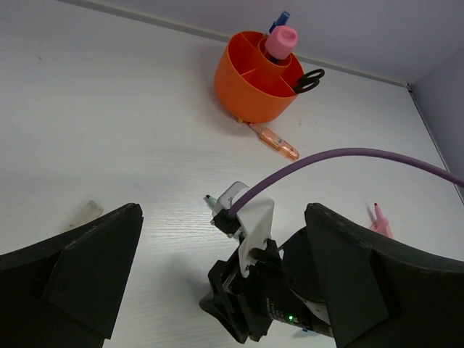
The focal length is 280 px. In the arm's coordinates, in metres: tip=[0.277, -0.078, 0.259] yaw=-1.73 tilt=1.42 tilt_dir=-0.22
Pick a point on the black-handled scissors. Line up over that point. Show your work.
Black-handled scissors: pixel (308, 81)
Spot straight below the gripper: (154, 283)
Error right in the image: about 0.193 m
Error up in the image: about 0.312 m
Image right, in the arm's axes = (cos(yaw), sin(yaw)) = (cos(-1.73), sin(-1.73)) = (-0.159, -0.987)
Image up, in the arm's axes = (-sin(yaw), cos(yaw)) = (0.987, -0.159)
Move = error right * image right + error up * image up = 0.193 * (-0.159, -0.987) + 0.312 * (0.987, -0.159) = (0.277, -0.240) m
New position = tip + move = (0.277, -0.078) + (0.277, -0.240) = (0.554, -0.318) m
Distance to move = sqrt(0.277^2 + (-0.240)^2) = 0.367 m
Already lined up (within 0.02 m)? 0.367 >= 0.02, so no
